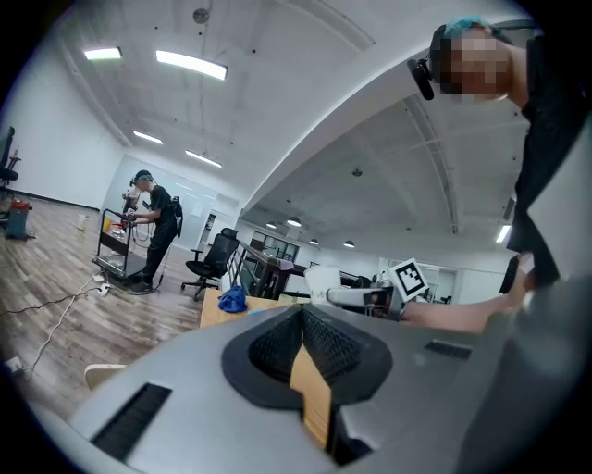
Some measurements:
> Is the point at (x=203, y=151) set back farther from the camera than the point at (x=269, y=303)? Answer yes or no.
yes
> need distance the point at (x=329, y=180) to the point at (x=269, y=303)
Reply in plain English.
Approximately 3.61 m.
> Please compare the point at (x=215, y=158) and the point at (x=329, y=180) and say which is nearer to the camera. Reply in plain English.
That would be the point at (x=329, y=180).
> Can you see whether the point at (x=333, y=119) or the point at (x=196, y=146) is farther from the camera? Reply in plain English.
That would be the point at (x=196, y=146).
